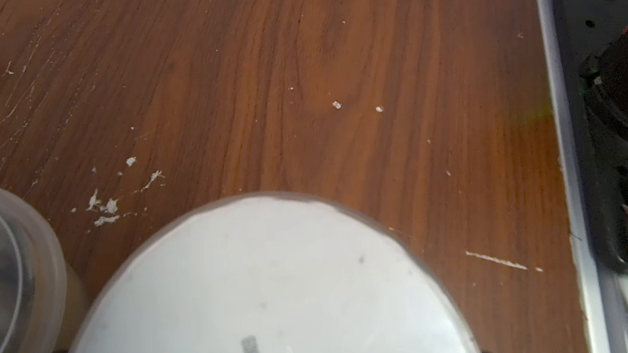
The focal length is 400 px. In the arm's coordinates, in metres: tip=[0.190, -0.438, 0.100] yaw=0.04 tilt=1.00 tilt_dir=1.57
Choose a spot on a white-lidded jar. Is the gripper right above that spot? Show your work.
White-lidded jar: at (270, 331)
Spot straight below the gripper: (266, 349)
Offset right in the image ≈ 0.000 m
Offset up in the image ≈ 0.002 m
Image right, in the arm's axes = (cos(yaw), sin(yaw)) = (cos(0.04), sin(0.04)) = (0.999, 0.040)
Image up, in the arm's axes = (-sin(yaw), cos(yaw)) = (-0.040, 0.999)
Move = offset right · image right + offset up · image up = 0.000 · (0.999, 0.040) + 0.002 · (-0.040, 0.999) = (0.000, 0.002) m
Target = tip + move = (0.190, -0.438) + (0.000, 0.002) = (0.190, -0.436) m
Length of the move = √(0.000² + 0.002²) = 0.002 m
Lined up (within 0.02 m)? 0.002 < 0.02, so yes
